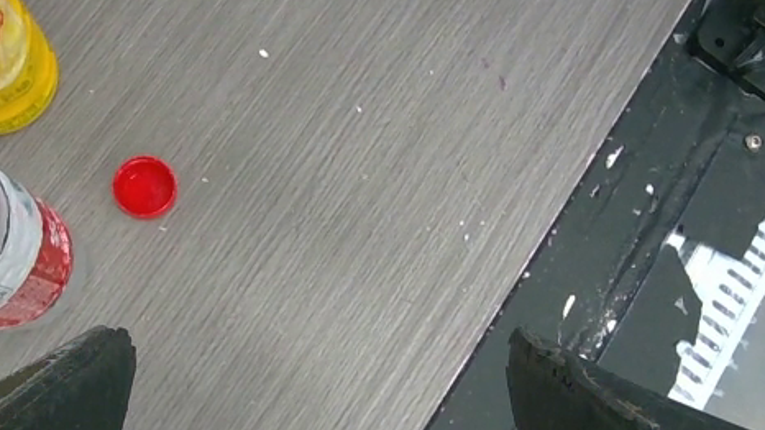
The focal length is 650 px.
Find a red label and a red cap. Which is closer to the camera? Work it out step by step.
Red label: pixel (45, 284), depth ~ 26.2 cm
Red cap: pixel (143, 182), depth ~ 33.7 cm
Compare the depths: 26.2 < 33.7
Closer to the camera: red label
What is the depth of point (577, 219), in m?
0.370
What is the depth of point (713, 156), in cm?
38.5
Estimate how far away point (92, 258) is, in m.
0.333
